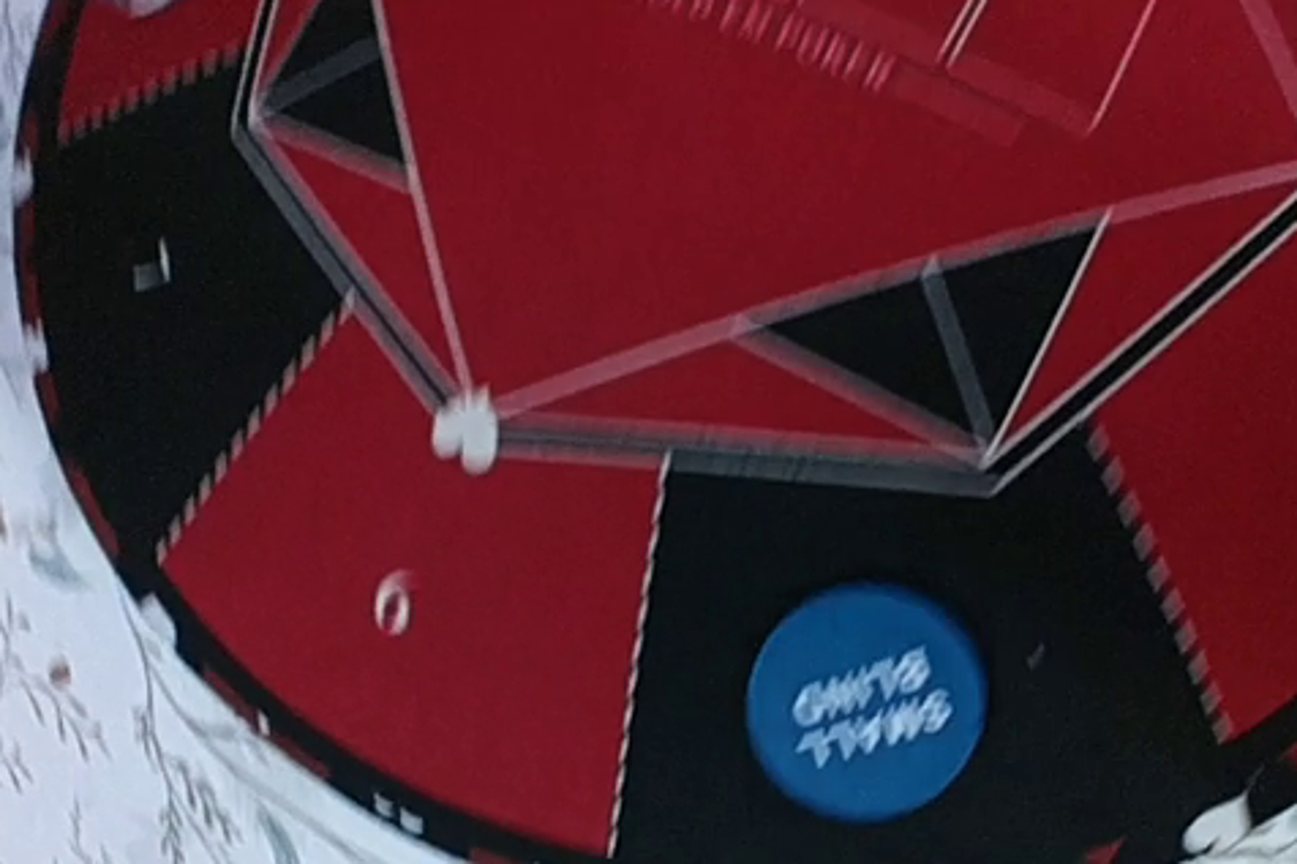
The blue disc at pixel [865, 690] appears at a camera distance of one hundred ninety millimetres.
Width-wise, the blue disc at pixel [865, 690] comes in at fifty millimetres.
